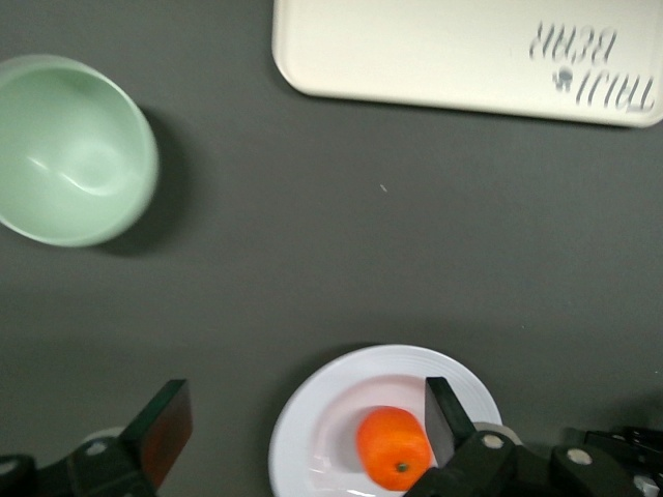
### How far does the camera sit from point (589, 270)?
40.6 centimeters or so.

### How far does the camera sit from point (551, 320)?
40.9 centimeters or so.

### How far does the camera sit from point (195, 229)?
36.5 centimeters or so.

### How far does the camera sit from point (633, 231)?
40.6 centimeters or so.

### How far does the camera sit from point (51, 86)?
31.2 centimeters or so.

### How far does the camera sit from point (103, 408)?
37.8 centimeters or so.

